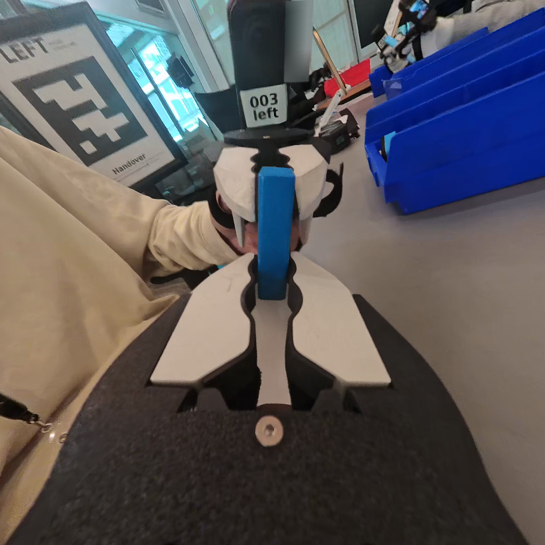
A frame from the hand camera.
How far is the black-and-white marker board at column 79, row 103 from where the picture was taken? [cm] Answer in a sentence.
Measured from the camera, the black-and-white marker board at column 79, row 103 is 45.2 cm away.
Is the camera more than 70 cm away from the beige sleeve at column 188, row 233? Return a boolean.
false
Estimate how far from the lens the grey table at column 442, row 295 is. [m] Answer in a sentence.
In camera coordinates, the grey table at column 442, row 295 has a depth of 0.191 m.
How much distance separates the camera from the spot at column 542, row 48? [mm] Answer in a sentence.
Measured from the camera, the spot at column 542, row 48 is 306 mm away.
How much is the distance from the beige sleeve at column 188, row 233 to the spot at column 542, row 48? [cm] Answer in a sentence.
The vector from the beige sleeve at column 188, row 233 to the spot at column 542, row 48 has a length of 54.5 cm.
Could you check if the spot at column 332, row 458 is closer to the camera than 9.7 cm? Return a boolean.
true
